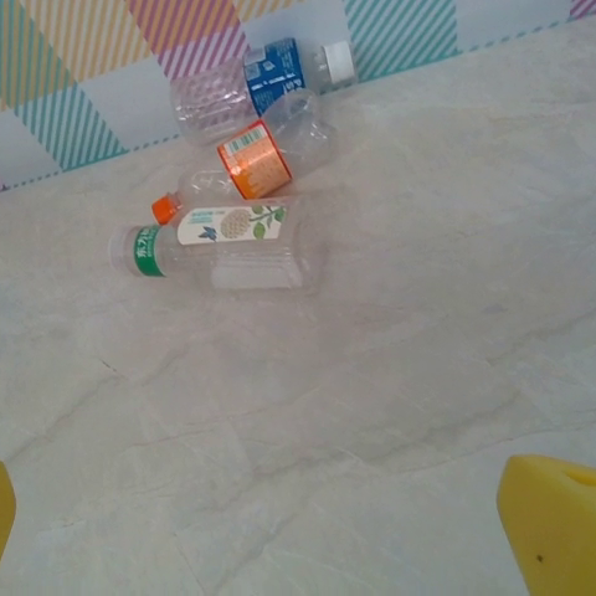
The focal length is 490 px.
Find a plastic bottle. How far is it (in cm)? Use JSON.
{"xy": [217, 99], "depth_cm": 46.8}
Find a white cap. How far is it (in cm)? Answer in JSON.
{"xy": [342, 67], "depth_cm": 41.1}
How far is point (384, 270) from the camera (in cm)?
33.4
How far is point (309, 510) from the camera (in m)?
0.27
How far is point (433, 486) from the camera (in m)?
0.25
